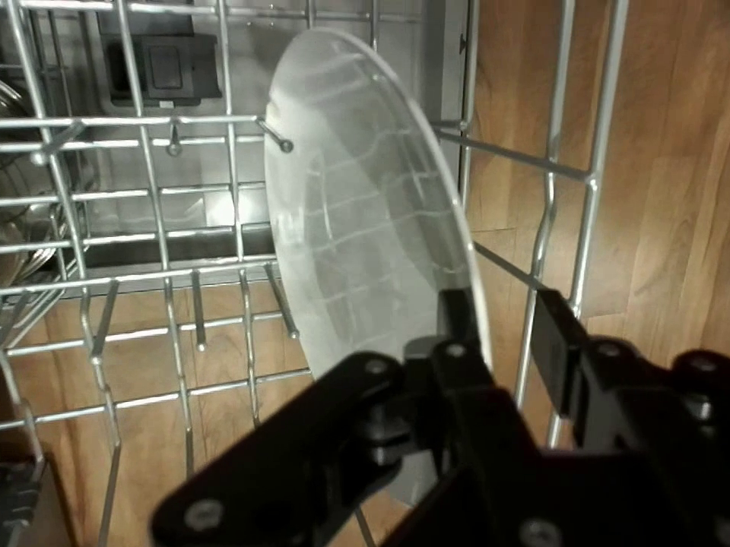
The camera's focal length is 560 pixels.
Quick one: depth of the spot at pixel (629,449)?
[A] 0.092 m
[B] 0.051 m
A
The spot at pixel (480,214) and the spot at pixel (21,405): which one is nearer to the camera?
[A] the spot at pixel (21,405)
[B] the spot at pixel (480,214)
A
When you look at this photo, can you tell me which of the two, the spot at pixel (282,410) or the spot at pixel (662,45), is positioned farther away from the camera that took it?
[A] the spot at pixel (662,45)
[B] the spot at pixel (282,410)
A
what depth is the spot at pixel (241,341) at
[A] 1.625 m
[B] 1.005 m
B
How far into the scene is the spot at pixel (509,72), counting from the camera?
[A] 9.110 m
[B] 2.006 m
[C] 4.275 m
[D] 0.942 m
D
